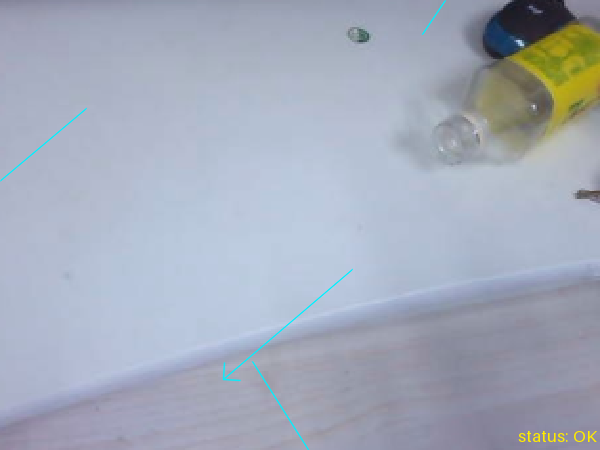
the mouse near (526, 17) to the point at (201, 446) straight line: 39.2 cm
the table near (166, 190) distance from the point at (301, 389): 14.6 cm
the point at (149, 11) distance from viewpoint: 47.5 cm
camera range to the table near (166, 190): 37.1 cm
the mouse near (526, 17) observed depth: 47.0 cm
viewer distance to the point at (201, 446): 33.5 cm
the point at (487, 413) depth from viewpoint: 36.5 cm
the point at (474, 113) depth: 38.8 cm
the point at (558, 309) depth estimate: 41.7 cm
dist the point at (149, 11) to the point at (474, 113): 26.0 cm
